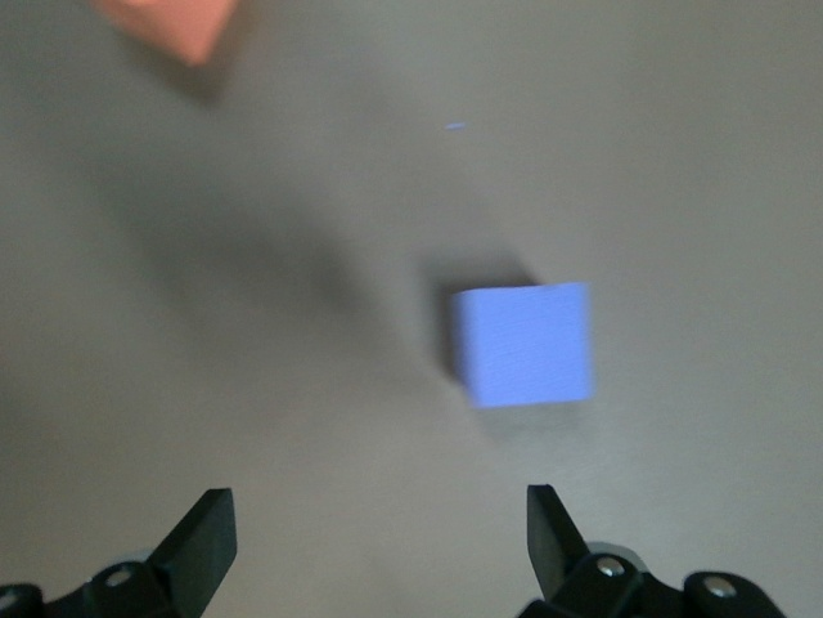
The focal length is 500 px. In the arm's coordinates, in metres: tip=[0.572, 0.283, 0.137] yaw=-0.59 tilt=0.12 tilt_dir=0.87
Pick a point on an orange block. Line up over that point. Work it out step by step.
Orange block: pixel (181, 26)
Going straight down, the gripper lands at: (391, 409)
Offset right in the image ~ -0.114 m
Offset up in the image ~ 0.223 m
Image right, in the arm's axes = (cos(yaw), sin(yaw)) = (cos(-0.59), sin(-0.59)) = (0.831, -0.556)
Image up, in the arm's axes = (-sin(yaw), cos(yaw)) = (0.556, 0.831)
Move = offset right * image right + offset up * image up = -0.114 * (0.831, -0.556) + 0.223 * (0.556, 0.831) = (0.029, 0.249) m
New position = tip + move = (0.572, 0.283) + (0.029, 0.249) = (0.601, 0.532) m
Length of the move = sqrt(0.029**2 + 0.249**2) = 0.251 m
Already lined up (within 0.02 m)? 0.251 >= 0.02, so no
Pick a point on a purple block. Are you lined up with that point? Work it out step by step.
Purple block: pixel (521, 337)
Going straight down, the gripper lands at: (391, 409)
Offset right in the image ~ 0.067 m
Offset up in the image ~ 0.046 m
Image right, in the arm's axes = (cos(yaw), sin(yaw)) = (cos(-0.59), sin(-0.59)) = (0.831, -0.556)
Image up, in the arm's axes = (-sin(yaw), cos(yaw)) = (0.556, 0.831)
Move = offset right * image right + offset up * image up = 0.067 * (0.831, -0.556) + 0.046 * (0.556, 0.831) = (0.081, 0.001) m
New position = tip + move = (0.572, 0.283) + (0.081, 0.001) = (0.653, 0.284) m
Length of the move = sqrt(0.081**2 + 0.001**2) = 0.081 m
Lined up (within 0.02 m)? 0.081 >= 0.02, so no
